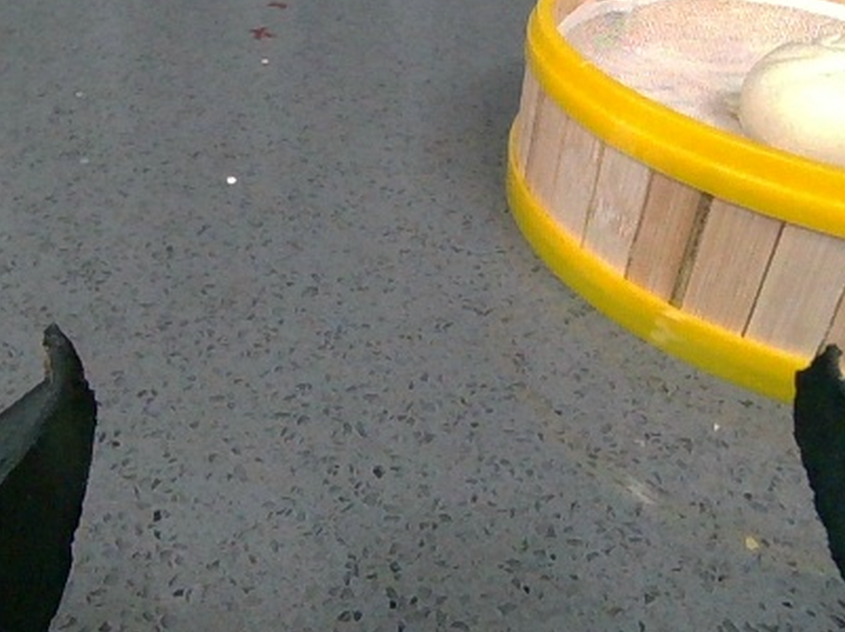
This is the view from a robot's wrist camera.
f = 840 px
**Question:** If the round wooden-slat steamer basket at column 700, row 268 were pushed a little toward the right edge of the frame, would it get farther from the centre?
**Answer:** yes

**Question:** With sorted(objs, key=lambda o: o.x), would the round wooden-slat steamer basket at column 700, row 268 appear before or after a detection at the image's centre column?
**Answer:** after

